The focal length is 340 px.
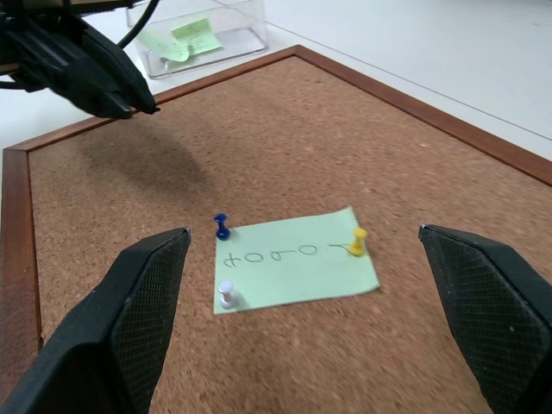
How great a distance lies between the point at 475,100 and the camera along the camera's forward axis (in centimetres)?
27.6

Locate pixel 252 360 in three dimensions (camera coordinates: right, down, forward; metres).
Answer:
(-0.008, 0.063, 0.136)

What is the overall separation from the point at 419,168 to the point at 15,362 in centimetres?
23.0

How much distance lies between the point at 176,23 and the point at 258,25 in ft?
0.339

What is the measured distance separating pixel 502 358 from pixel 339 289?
0.090 m

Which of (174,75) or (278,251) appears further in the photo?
(174,75)

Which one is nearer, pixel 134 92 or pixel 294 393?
pixel 294 393

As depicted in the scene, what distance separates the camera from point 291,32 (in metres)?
0.439

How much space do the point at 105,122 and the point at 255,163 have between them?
15.4 cm

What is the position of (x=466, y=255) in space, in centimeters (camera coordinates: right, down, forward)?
(4.6, 1.2, 7.9)

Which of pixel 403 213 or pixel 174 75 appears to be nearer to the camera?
pixel 403 213

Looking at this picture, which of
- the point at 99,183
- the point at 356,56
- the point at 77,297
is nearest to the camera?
the point at 77,297

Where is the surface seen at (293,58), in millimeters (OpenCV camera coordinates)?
(23, -151, 345)

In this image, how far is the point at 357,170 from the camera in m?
0.210

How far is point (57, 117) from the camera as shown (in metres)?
0.343

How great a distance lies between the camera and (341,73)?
0.305m

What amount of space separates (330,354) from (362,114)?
0.182 metres

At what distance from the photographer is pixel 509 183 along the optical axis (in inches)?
7.40

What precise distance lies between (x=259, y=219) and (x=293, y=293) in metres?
0.051

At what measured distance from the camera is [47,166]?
258 millimetres

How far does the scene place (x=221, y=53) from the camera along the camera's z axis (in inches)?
16.36

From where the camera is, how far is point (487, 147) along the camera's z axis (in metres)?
0.208

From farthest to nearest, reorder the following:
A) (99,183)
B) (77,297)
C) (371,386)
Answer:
1. (99,183)
2. (77,297)
3. (371,386)
